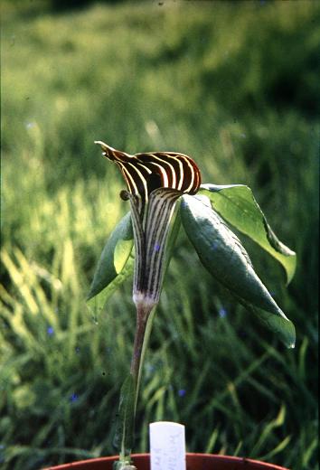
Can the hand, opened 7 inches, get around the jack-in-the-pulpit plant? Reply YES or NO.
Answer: YES
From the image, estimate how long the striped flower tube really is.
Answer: 3.5 inches
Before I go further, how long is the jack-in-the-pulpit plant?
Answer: 6.7 inches
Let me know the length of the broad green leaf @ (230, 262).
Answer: 3.8 inches
